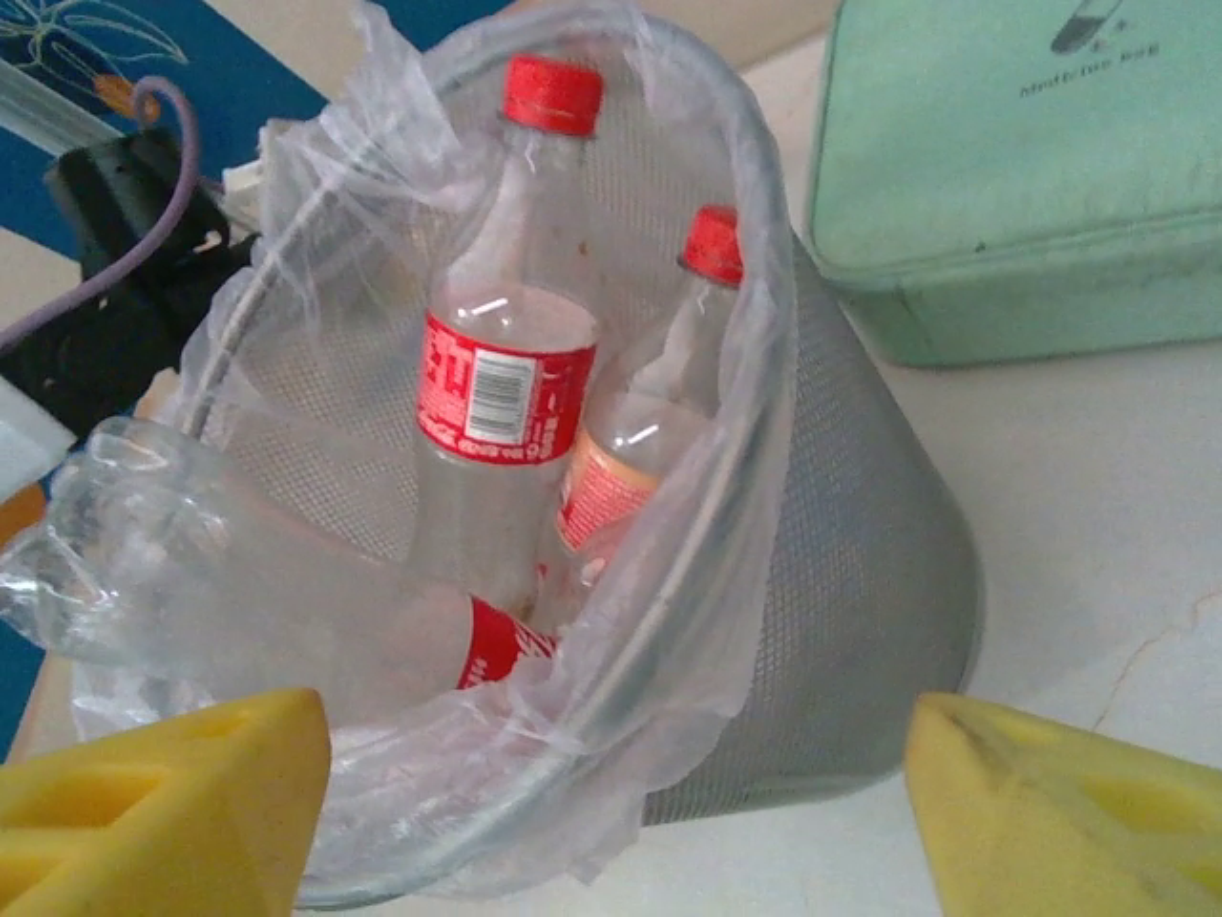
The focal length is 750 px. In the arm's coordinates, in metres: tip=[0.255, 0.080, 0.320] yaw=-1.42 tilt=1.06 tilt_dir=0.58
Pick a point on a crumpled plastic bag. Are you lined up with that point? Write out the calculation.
Crumpled plastic bag: pixel (421, 780)
Where the gripper would land if it went straight down: (1042, 796)
Gap right in the picture ≈ -0.063 m
Gap up in the picture ≈ -0.005 m (as if seen from straight overhead; perspective puts the point's pixel above the landing spot)
Picture right, in the arm's axes = (cos(yaw), sin(yaw)) = (cos(-1.42), sin(-1.42)) = (0.150, -0.989)
Picture up, in the arm's axes = (-sin(yaw), cos(yaw)) = (0.989, 0.150)
Move = gap right × picture right + gap up × picture up = -0.063 × (0.150, -0.989) + (-0.005) × (0.989, 0.150) = (-0.014, 0.062) m
Target = tip + move = (0.255, 0.080) + (-0.014, 0.062) = (0.241, 0.142) m
Length of the move = √((-0.014)² + 0.062²) = 0.064 m
Lined up (within 0.02 m)? 0.064 ≥ 0.02, so no
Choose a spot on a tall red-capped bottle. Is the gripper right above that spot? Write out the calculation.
Tall red-capped bottle: pixel (506, 365)
Where the gripper would land if it went straight down: (1042, 796)
Gap right in the picture ≈ -0.094 m
Gap up in the picture ≈ 0.125 m
Picture right, in the arm's axes = (cos(yaw), sin(yaw)) = (cos(-1.42), sin(-1.42)) = (0.150, -0.989)
Picture up, in the arm's axes = (-sin(yaw), cos(yaw)) = (0.989, 0.150)
Move = gap right × picture right + gap up × picture up = -0.094 × (0.150, -0.989) + 0.125 × (0.989, 0.150) = (0.110, 0.112) m
Target = tip + move = (0.255, 0.080) + (0.110, 0.112) = (0.365, 0.192) m
Length of the move = √(0.110² + 0.112²) = 0.157 m
Lined up (within 0.02 m)? 0.157 ≥ 0.02, so no
